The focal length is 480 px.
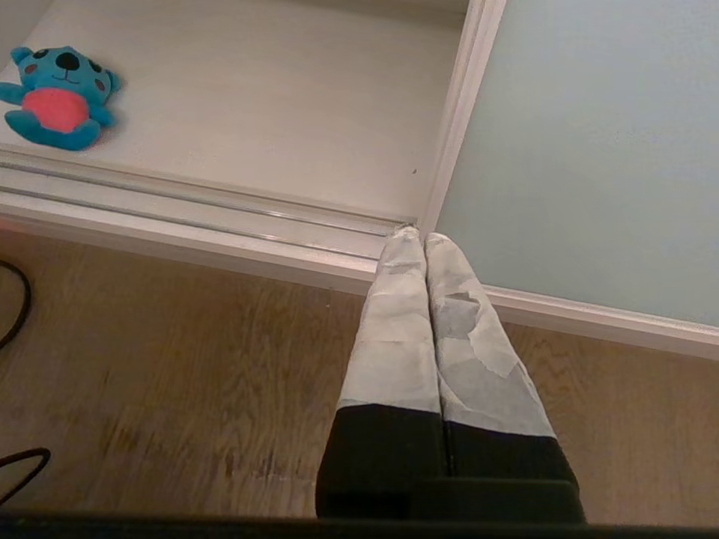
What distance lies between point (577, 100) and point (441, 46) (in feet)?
1.93

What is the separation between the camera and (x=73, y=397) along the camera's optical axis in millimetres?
690

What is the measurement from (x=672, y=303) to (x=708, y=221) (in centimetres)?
19.7

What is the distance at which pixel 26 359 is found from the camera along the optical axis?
71.0cm

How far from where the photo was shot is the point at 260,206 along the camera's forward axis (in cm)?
74.6

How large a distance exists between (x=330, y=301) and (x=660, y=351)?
533 millimetres

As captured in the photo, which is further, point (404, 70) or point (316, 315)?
point (404, 70)

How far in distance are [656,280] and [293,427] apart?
0.52 m

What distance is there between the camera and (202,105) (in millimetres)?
811

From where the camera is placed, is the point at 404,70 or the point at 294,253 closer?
the point at 294,253

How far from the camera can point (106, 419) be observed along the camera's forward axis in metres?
0.68

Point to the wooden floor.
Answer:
[156,374]

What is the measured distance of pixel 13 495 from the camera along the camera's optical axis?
61.9 cm

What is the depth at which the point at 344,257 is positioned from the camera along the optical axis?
28.31 inches

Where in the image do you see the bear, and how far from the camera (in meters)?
[55, 102], 0.716 meters

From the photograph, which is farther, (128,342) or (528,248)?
(128,342)

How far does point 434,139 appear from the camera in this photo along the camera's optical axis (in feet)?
2.62

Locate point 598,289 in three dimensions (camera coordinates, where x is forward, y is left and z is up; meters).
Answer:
(0.637, -0.324, -0.027)

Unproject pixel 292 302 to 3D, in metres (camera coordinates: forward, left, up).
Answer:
(0.762, 0.103, -0.052)
